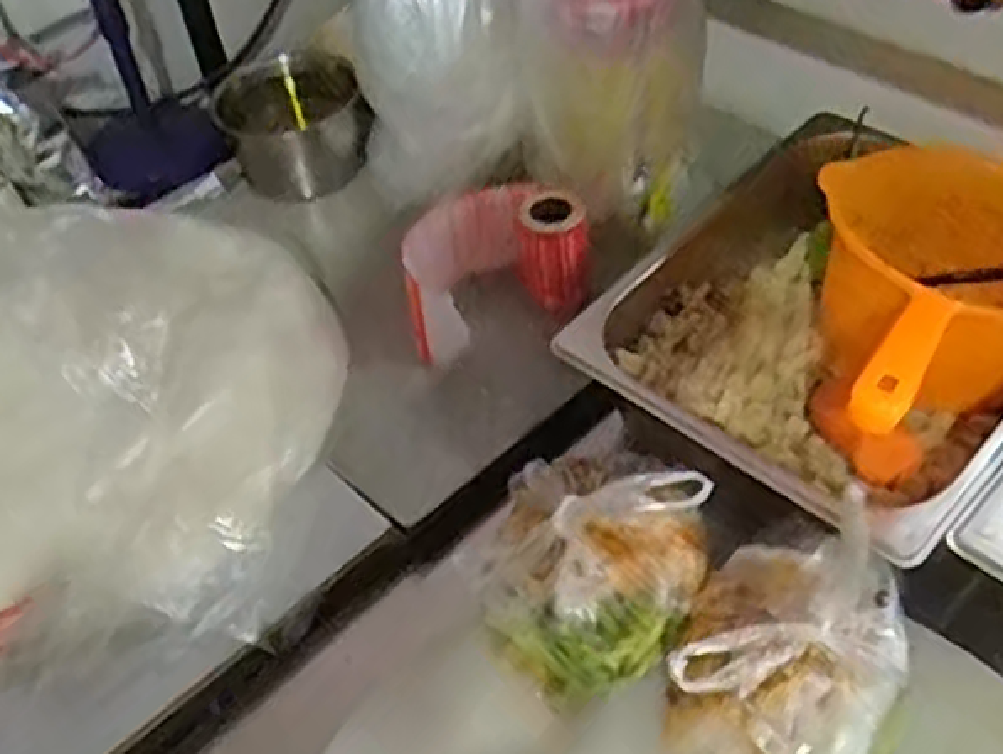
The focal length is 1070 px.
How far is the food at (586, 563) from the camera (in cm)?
62.4
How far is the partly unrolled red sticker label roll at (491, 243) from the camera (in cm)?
79.8
